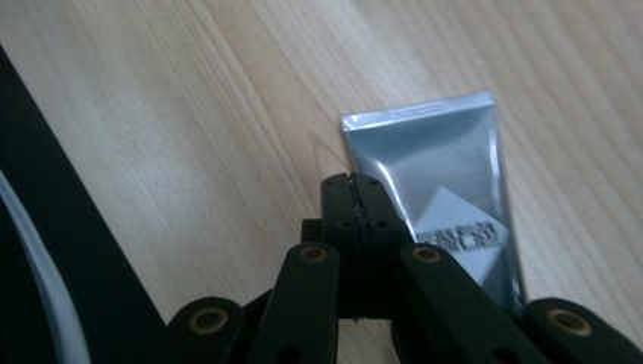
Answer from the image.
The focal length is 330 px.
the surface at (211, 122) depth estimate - 144 millimeters.
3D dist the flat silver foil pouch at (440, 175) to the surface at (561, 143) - 56 millimeters.
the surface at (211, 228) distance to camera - 145 millimeters.
